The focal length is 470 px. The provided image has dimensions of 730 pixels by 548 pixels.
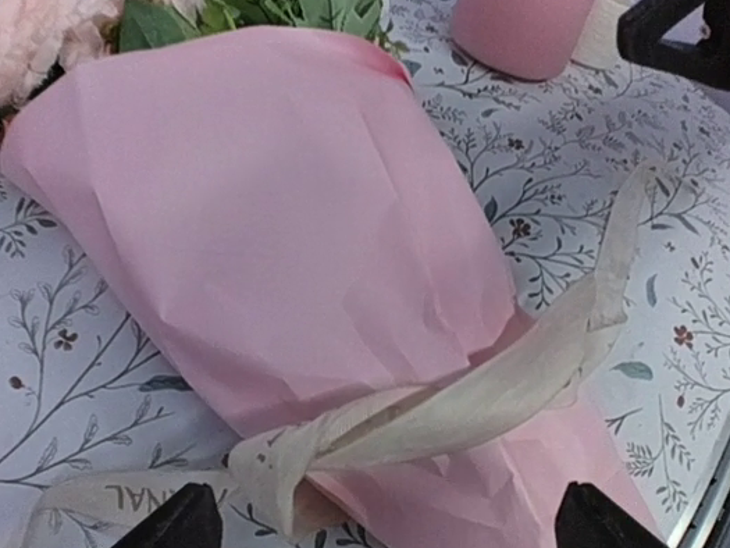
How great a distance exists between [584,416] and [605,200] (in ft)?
0.68

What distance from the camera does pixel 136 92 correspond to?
0.17 metres

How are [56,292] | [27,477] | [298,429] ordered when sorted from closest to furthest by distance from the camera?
[298,429], [27,477], [56,292]

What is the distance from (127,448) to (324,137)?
0.15 m

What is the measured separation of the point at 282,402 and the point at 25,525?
0.13m

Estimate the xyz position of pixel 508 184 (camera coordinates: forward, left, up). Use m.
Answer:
(0.306, -0.096, 0.061)

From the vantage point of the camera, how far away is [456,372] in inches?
5.80

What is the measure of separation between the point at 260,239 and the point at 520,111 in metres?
0.29

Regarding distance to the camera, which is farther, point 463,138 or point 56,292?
point 463,138

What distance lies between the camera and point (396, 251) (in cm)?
16.7

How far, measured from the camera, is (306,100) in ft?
0.61

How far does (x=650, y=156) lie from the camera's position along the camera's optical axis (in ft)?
1.22

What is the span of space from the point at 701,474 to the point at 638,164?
266mm

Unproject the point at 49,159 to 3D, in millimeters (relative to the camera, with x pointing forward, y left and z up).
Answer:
(168, 135, 49)

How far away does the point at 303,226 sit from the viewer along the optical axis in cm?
16.9

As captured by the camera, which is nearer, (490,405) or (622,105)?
(490,405)

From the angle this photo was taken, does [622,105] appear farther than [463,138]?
Yes

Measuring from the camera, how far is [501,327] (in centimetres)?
17.0

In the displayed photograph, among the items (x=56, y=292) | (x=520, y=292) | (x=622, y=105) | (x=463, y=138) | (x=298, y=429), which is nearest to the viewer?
(x=298, y=429)

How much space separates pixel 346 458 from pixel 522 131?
30.3cm

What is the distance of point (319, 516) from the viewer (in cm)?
16.3

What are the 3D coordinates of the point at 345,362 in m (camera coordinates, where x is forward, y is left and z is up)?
(0.151, 0.006, -0.028)

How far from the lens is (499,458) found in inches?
5.28
